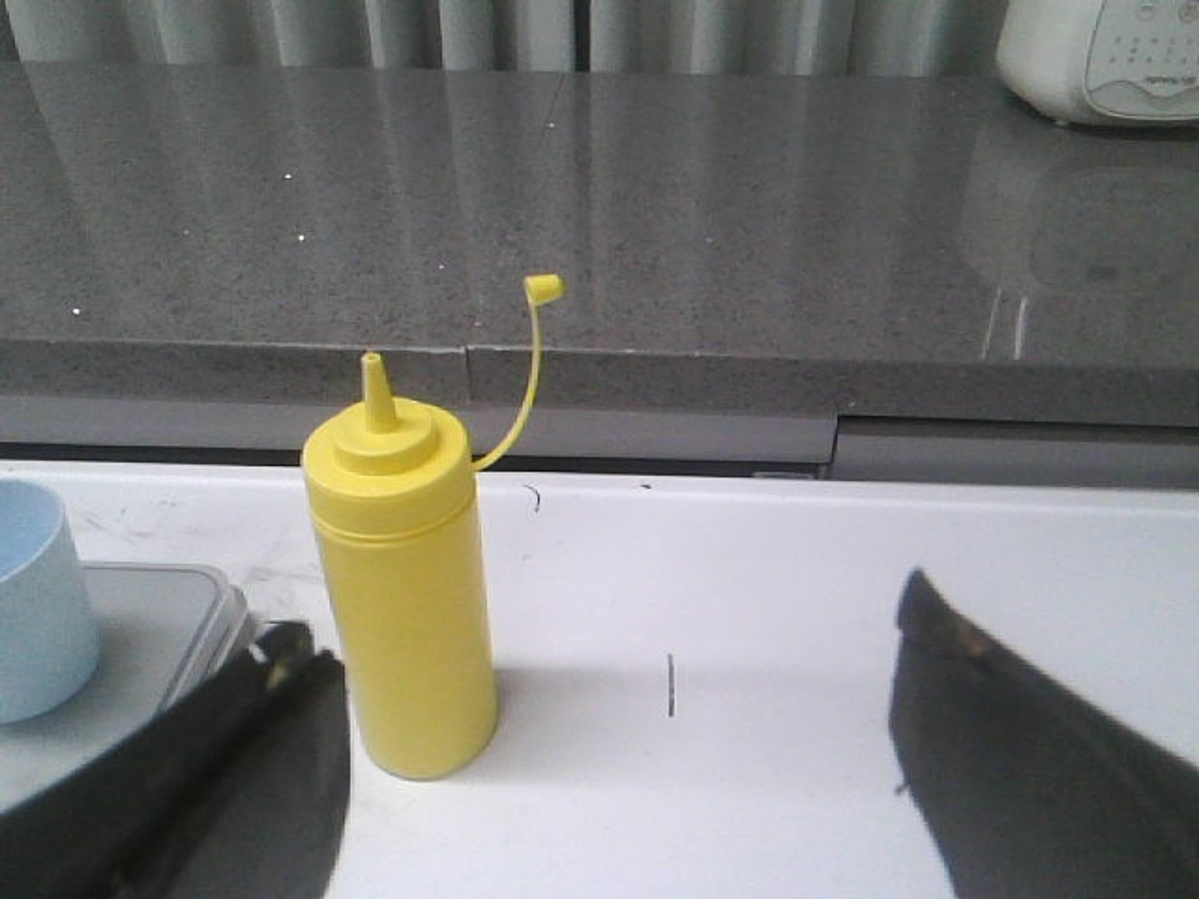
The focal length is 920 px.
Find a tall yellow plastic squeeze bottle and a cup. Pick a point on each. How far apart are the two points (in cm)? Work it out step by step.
Tall yellow plastic squeeze bottle: at (388, 472), depth ≈ 32.4 cm
Cup: at (47, 622), depth ≈ 37.3 cm
Gap in the image plane ≈ 15.9 cm
Depth gap = 37.3 − 32.4 = 4.9 cm
Total distance = √(gap in the image plane² + depth gap²) = √(15.9² + 4.9²) = 16.6 cm
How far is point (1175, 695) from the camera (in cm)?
44.9
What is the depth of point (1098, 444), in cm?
56.6
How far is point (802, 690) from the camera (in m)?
0.452
